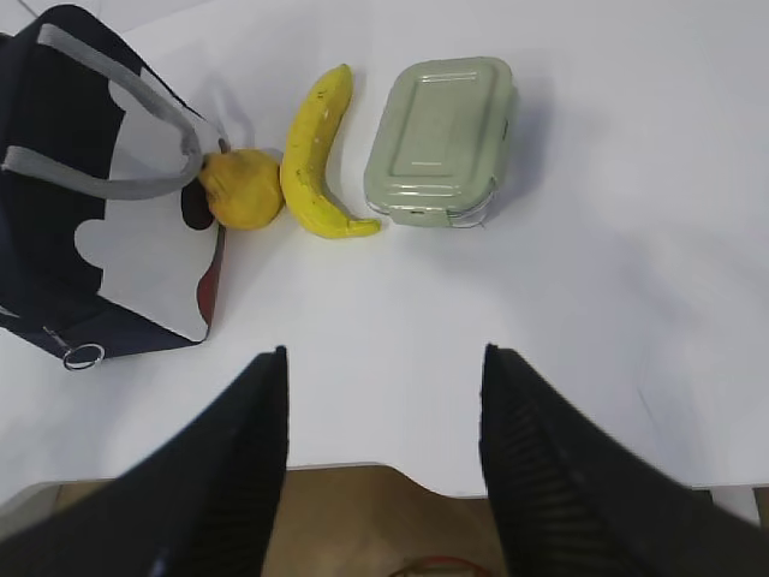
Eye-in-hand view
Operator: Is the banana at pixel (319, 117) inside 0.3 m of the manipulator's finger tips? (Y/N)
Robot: N
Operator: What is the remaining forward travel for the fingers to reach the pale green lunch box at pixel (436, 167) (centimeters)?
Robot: About 32.2 cm
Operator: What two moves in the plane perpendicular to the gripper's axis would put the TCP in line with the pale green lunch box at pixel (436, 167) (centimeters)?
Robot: Right: 4.7 cm, down: 4.0 cm
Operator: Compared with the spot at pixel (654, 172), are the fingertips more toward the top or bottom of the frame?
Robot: Bottom
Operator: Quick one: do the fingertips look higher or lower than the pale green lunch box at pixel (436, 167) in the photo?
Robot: Lower
